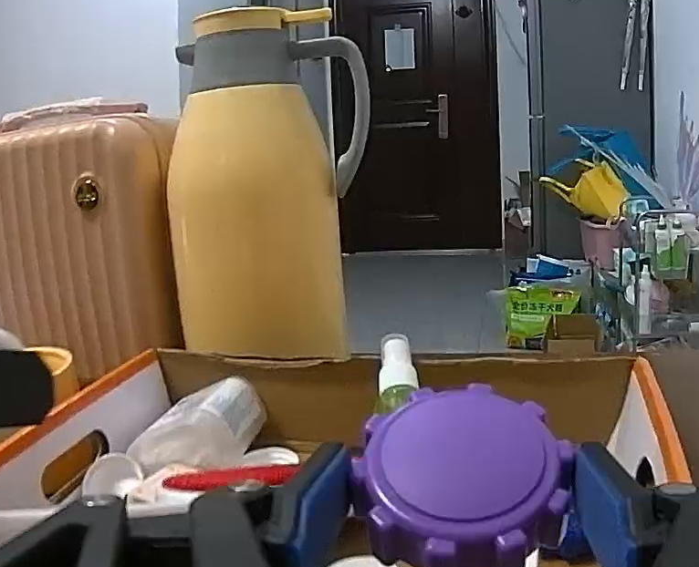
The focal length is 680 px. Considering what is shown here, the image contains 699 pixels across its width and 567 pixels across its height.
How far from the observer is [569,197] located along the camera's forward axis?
2.643 metres

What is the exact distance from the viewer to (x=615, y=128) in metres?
2.780

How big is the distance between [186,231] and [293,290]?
0.316 feet

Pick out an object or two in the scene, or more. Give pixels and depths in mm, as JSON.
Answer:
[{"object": "purple gear-shaped cap", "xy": [466, 484], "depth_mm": 130}]

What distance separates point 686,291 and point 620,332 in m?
0.316

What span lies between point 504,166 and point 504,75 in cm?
63.9

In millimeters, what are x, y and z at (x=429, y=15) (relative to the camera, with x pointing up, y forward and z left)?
(1879, 4491, -512)

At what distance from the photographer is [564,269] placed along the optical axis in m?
2.802

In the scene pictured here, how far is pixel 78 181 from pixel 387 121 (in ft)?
14.235

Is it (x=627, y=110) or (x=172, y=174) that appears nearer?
(x=172, y=174)

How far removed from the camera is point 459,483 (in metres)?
0.131

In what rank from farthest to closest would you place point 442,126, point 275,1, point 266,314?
point 442,126 → point 275,1 → point 266,314

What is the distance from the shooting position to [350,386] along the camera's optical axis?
42.8cm

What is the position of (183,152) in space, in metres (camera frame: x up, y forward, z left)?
(0.101, 0.517, 0.132)

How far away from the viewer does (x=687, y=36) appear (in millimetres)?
2041

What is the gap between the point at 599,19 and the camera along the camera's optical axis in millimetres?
2690

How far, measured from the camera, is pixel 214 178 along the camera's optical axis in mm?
503

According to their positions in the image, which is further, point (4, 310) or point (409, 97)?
point (409, 97)
